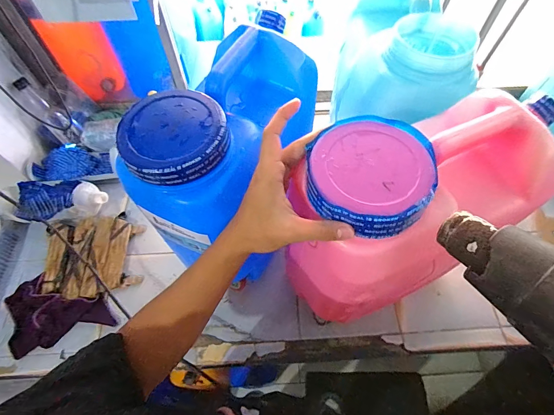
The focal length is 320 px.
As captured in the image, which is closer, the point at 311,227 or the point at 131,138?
the point at 311,227

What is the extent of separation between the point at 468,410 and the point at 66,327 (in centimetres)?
189.6

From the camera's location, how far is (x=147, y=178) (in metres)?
0.326

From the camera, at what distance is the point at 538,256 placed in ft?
0.673

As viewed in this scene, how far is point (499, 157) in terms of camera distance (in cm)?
36.5

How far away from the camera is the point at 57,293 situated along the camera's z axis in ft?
2.343

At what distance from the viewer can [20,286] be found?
2.439ft

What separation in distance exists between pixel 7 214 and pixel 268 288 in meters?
0.690

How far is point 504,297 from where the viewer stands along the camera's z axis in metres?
0.214

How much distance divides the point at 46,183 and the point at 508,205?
3.273ft

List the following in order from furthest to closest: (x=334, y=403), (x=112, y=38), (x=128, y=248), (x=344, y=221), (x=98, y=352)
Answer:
(x=334, y=403), (x=112, y=38), (x=128, y=248), (x=98, y=352), (x=344, y=221)

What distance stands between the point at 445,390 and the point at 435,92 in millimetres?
1824

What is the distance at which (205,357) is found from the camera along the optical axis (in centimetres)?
64.0

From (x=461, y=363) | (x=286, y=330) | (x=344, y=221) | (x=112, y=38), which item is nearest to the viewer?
(x=344, y=221)

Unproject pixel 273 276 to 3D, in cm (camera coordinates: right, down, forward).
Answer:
(-0.7, 15.2, 71.4)

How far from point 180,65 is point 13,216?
0.572 m

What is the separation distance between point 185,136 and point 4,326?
70.2 centimetres

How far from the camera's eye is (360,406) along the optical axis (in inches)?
63.11

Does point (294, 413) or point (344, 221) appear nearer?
point (344, 221)

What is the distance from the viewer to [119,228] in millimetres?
781

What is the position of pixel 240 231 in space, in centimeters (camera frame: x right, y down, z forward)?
(-3.8, 2.4, 33.1)

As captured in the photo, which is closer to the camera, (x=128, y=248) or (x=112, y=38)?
(x=128, y=248)

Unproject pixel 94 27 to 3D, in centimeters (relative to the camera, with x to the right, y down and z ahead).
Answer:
(-45.6, -45.1, 80.4)
